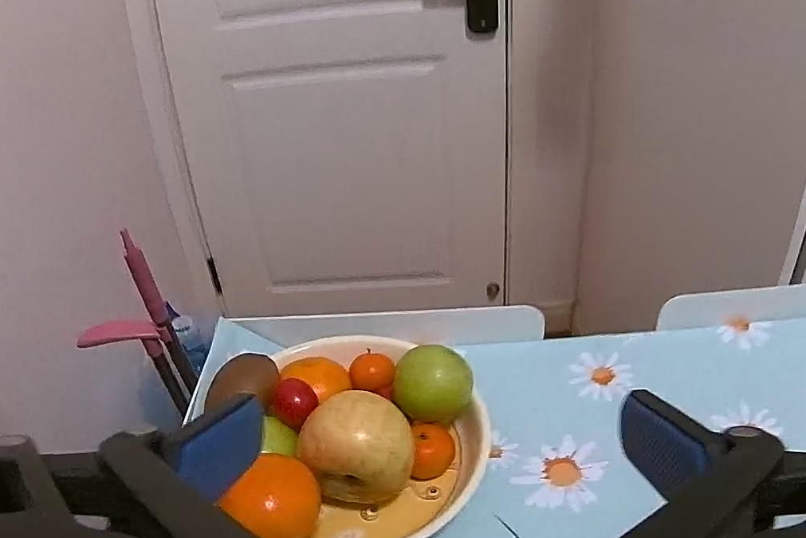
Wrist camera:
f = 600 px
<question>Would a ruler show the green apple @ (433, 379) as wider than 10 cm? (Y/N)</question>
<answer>N.</answer>
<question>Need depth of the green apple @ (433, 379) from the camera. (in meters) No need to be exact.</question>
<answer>0.39 m.</answer>
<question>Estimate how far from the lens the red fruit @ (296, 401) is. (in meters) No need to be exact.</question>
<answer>0.37 m.</answer>
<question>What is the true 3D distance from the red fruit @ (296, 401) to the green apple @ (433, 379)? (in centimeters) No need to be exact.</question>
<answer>9 cm.</answer>
